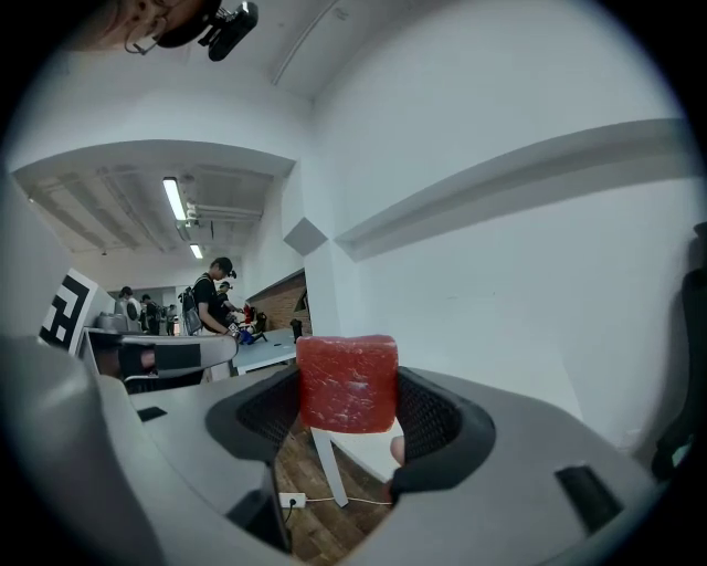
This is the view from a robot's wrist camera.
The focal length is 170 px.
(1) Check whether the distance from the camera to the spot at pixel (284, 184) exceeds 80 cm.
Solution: yes
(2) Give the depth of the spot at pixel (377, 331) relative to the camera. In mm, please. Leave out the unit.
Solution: 1007
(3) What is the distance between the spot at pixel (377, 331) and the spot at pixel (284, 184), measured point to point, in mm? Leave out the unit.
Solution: 1357
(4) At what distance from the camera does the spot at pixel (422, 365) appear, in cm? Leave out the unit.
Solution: 77.2
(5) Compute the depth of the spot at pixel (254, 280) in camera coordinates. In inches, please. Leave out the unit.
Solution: 135.6
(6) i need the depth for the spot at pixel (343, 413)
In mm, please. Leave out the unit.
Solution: 96
